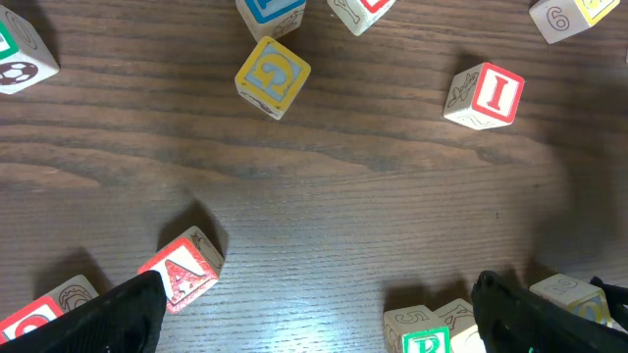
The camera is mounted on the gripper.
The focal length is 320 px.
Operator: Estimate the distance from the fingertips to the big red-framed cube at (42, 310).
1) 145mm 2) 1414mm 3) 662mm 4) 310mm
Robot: 1) 145mm
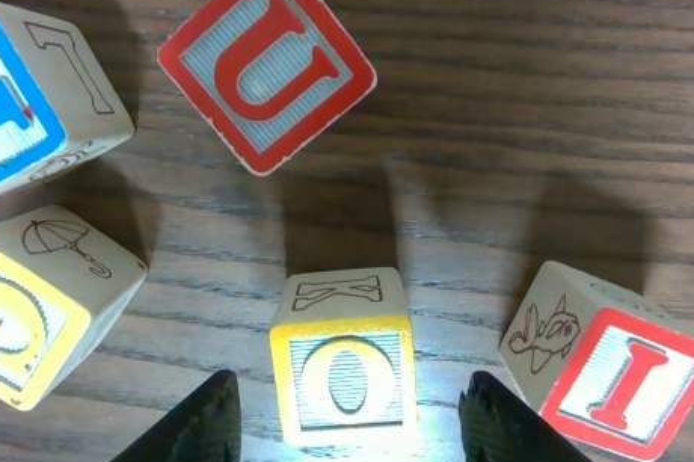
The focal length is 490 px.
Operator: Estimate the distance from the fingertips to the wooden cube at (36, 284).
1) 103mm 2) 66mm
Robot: 2) 66mm
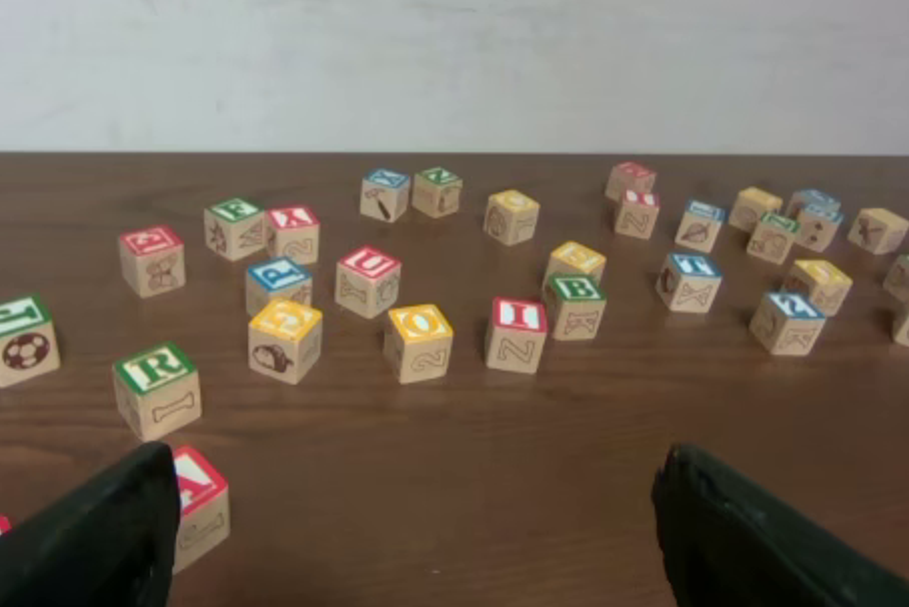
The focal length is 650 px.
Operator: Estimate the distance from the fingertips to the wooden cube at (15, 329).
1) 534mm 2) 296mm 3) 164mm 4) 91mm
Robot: 2) 296mm
